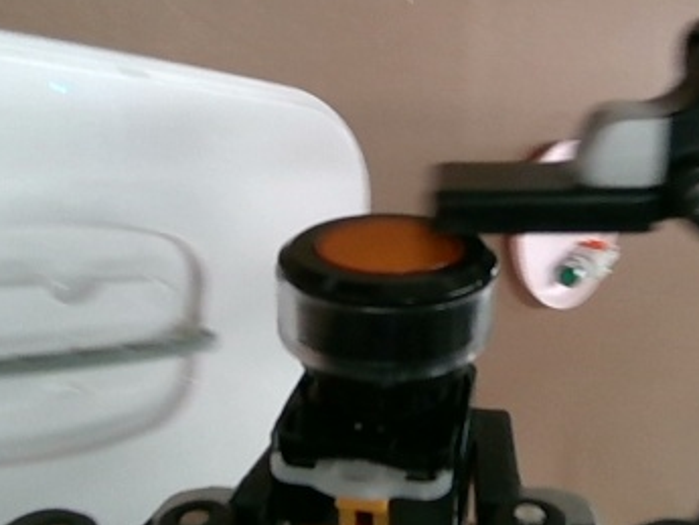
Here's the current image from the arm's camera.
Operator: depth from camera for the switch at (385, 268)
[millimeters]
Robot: About 119 mm
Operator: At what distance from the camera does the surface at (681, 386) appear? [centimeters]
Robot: About 112.6 cm
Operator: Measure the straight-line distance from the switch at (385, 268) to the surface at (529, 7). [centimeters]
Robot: About 70.4 cm
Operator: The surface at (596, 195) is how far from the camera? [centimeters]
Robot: About 13.7 cm
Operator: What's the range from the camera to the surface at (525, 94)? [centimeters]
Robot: About 77.0 cm
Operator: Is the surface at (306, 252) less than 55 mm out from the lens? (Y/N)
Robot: N
